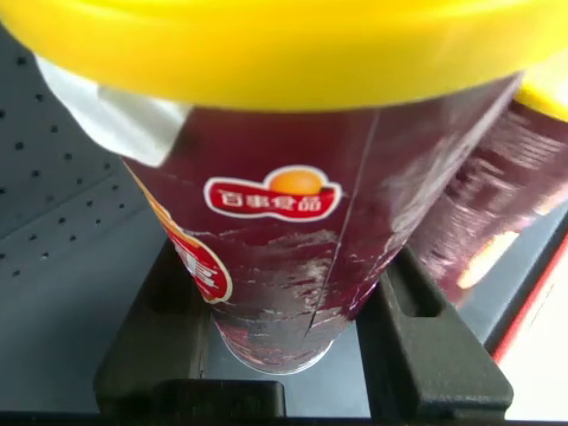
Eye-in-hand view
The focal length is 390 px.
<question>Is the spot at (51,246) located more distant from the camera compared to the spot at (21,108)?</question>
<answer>yes</answer>
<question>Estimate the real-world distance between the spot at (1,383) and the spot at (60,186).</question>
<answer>~14.0 centimeters</answer>
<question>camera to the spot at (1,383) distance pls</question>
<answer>~23.7 centimeters</answer>
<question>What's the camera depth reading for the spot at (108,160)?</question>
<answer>~28.8 centimeters</answer>
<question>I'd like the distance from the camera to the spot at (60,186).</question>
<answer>~26.7 centimeters</answer>
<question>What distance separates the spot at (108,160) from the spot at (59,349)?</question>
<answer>~14.3 centimeters</answer>
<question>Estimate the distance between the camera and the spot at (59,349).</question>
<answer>~25.7 centimeters</answer>
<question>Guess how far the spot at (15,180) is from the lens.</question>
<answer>~23.8 centimeters</answer>
